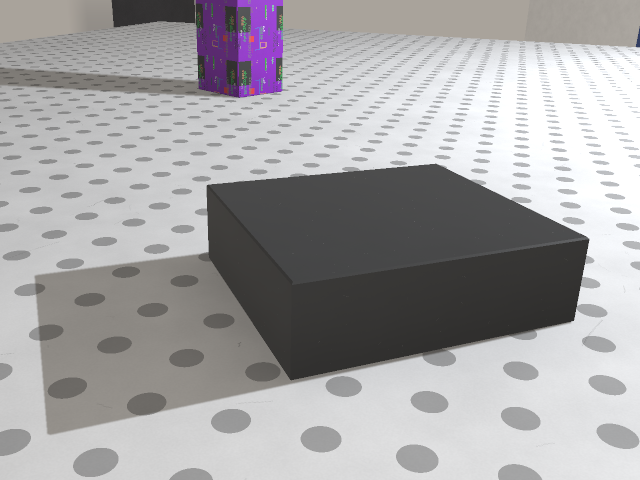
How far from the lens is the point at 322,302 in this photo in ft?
0.81

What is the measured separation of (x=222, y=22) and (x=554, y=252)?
0.58 m

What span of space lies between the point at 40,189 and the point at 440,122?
397mm

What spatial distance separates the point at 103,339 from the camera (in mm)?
277

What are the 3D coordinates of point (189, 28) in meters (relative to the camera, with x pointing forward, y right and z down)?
(1.579, -0.302, -0.489)

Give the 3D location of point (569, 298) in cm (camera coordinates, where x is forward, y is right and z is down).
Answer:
(29.6, 10.8, 2.5)

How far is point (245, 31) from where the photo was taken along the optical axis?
0.76 meters

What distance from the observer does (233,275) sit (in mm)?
312

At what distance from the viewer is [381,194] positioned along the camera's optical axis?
13.12 inches

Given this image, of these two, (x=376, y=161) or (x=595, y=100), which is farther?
(x=595, y=100)

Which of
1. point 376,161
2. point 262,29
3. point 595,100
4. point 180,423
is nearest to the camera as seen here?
point 180,423

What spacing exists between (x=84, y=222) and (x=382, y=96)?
49.7 centimetres

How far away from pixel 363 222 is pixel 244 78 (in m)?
0.53

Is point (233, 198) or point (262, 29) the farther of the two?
point (262, 29)

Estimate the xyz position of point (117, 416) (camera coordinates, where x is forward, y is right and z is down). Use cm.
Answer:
(23.1, -6.8, 6.0)

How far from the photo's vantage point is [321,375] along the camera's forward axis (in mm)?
257

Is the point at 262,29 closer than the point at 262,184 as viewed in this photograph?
No

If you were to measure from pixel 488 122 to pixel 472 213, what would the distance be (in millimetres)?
413

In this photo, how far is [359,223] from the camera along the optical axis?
29.5 centimetres

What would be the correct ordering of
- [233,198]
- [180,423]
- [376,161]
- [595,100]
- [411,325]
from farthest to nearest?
[595,100] → [376,161] → [233,198] → [411,325] → [180,423]

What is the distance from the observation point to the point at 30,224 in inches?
15.51

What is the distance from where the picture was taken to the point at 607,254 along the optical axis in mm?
377

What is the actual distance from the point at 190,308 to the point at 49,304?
0.206 feet
